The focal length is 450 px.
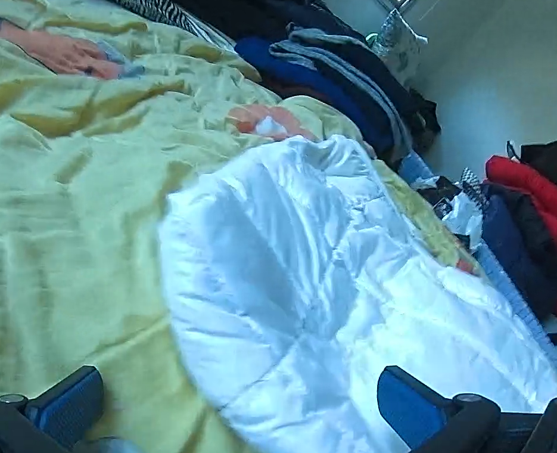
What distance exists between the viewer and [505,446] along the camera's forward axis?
0.272ft

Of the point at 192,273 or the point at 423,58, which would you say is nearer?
the point at 192,273

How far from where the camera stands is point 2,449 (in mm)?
68

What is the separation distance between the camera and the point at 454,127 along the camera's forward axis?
2.543 metres

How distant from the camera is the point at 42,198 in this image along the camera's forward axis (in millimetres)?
176

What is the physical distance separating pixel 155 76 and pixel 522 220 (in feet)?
4.947

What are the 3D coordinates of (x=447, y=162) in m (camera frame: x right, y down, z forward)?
(1.009, -0.393, 2.533)

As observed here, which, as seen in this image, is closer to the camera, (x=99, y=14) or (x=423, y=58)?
(x=99, y=14)

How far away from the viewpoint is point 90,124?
0.866ft

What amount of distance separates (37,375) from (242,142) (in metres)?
0.269

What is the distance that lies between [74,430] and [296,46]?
661 mm

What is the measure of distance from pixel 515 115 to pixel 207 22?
2.186 meters

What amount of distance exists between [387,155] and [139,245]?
540mm

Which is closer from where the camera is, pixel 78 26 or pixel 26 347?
pixel 26 347

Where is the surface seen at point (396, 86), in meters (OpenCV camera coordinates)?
(0.187, -0.221, 0.667)

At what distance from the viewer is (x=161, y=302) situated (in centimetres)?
17.5

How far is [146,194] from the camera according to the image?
222mm

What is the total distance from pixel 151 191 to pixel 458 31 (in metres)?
2.846

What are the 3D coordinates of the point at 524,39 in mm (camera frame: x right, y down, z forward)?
(1526, -1170, 2284)

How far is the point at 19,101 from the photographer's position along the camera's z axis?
8.86 inches

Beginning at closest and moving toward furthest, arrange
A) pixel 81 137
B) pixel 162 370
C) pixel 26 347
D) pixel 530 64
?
1. pixel 26 347
2. pixel 162 370
3. pixel 81 137
4. pixel 530 64

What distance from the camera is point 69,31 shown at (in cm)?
35.7

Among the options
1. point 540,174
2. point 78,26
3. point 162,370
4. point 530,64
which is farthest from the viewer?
point 530,64
